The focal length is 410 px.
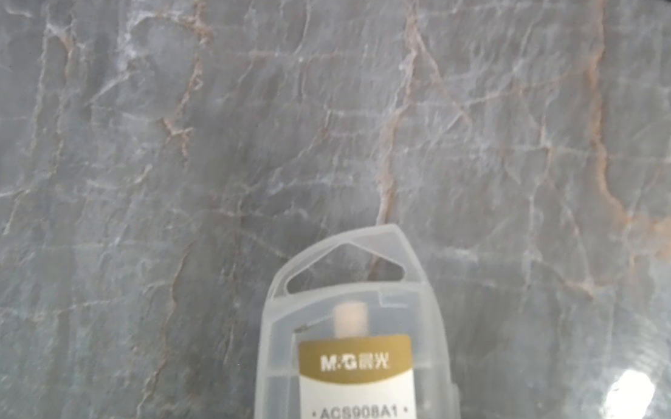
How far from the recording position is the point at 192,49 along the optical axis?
0.13 meters

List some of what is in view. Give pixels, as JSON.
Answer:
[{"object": "clear plastic compass case", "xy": [354, 386]}]

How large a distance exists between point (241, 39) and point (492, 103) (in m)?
0.08

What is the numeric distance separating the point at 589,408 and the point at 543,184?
0.05 meters

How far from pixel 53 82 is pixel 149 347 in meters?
0.09

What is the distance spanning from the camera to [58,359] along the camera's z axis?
0.12 metres

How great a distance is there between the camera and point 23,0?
0.15 metres

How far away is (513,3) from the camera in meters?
0.11

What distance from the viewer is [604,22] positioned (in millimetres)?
107

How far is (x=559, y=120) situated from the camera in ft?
0.34

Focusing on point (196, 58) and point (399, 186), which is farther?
point (196, 58)

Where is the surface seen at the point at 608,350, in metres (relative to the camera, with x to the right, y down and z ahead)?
(0.064, 0.031, 0.090)

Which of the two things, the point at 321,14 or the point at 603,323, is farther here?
the point at 321,14

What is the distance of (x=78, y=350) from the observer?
122mm

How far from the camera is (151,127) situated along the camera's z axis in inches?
5.19

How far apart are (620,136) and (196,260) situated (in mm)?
117

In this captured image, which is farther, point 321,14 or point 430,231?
point 321,14

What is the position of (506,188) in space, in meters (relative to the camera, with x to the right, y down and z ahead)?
(0.044, -0.005, 0.103)
